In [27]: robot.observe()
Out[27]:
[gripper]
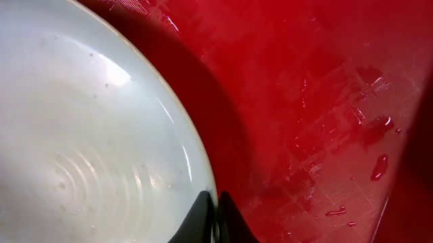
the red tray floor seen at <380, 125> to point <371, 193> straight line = 0.032 meters
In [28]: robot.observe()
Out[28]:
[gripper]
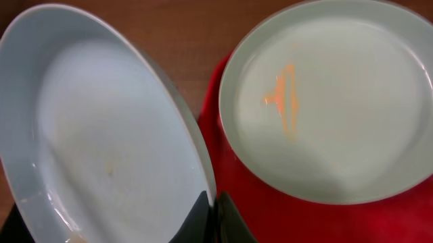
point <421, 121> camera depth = 0.175 meters
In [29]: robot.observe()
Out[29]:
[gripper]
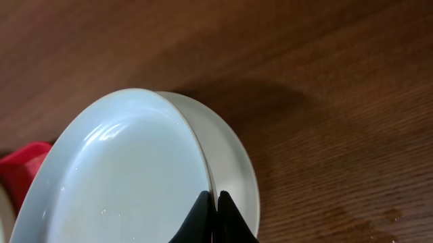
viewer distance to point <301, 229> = 0.167 meters
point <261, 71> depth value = 0.186 meters
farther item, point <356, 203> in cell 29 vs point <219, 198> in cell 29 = Point <356, 203> in cell 29
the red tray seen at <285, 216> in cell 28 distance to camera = 0.187 meters
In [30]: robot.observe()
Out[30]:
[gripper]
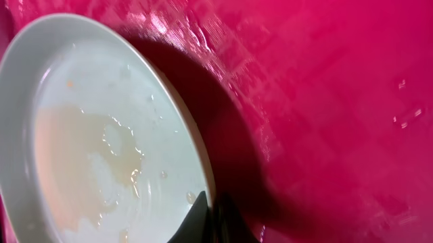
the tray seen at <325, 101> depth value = 0.077 meters
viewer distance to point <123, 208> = 0.124 meters
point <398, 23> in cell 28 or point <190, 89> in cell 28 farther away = Point <190, 89> in cell 28
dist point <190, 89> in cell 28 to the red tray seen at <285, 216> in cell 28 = 0.176 meters
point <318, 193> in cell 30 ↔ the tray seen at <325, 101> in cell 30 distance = 0.034 meters
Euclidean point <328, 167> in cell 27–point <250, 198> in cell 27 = 0.037 meters
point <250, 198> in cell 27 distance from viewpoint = 0.103 meters
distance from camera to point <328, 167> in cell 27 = 0.094 meters
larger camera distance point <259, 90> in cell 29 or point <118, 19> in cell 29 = Point <118, 19> in cell 29
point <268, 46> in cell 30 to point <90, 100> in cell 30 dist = 0.101 meters
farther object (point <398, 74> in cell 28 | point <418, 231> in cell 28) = Point <398, 74> in cell 28
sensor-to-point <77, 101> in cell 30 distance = 0.129 meters
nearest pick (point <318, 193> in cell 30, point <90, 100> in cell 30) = Point <318, 193> in cell 30
